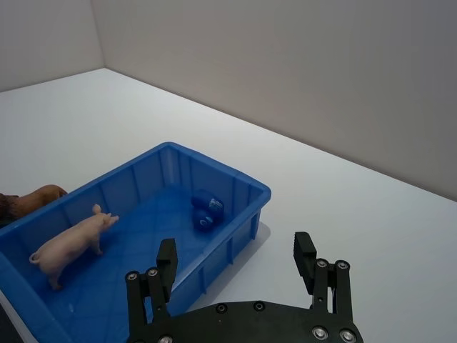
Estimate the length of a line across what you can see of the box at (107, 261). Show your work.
Real span: about 25.5 cm
Opposite edges: (15, 311), (259, 181)
Span in the image = sqrt((259 - 15)^2 + (311 - 181)^2) = 276 px
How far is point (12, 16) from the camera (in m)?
0.665
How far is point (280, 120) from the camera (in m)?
0.577
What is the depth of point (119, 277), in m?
0.308
